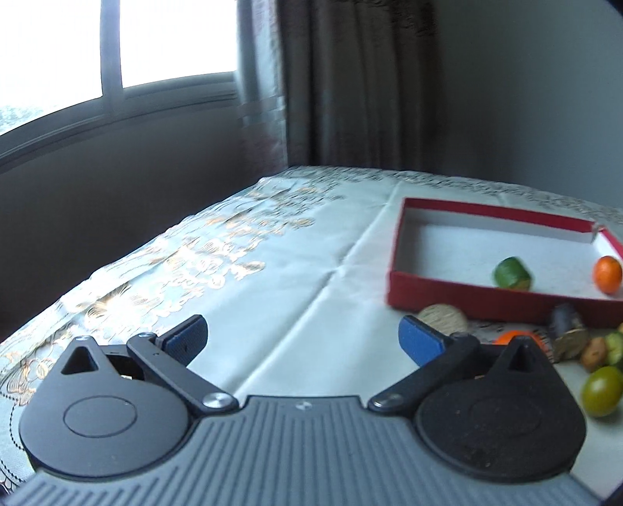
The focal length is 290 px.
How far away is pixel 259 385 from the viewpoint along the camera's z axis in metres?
0.171

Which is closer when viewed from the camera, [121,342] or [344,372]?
[344,372]

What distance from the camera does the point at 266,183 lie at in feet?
1.977

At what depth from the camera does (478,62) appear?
34.09 inches

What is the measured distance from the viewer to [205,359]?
0.192m

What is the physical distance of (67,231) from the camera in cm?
59.9

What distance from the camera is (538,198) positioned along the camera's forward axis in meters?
0.433

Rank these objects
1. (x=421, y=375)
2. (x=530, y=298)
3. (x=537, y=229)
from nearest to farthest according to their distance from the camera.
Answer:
(x=421, y=375) → (x=530, y=298) → (x=537, y=229)

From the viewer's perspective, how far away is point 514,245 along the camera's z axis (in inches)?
11.30

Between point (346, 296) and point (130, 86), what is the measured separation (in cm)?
77.4

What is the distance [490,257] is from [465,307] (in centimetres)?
11.6

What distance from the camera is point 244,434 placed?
50mm

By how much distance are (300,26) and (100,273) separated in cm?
72.2

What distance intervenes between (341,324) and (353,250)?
0.380 ft

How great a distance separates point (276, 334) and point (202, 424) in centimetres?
16.5

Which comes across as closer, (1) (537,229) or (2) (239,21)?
(1) (537,229)

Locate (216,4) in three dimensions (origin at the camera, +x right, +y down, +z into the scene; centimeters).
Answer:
(-27.5, -76.2, 64.1)

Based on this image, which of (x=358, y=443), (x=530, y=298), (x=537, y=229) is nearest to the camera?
(x=358, y=443)

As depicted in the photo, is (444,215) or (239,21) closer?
(444,215)

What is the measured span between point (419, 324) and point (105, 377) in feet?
0.405

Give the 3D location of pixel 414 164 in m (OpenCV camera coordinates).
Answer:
(0.466, -0.348, 1.126)

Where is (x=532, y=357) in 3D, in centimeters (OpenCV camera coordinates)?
(8.0, 3.8, 7.2)

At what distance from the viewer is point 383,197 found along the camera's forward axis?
18.05 inches
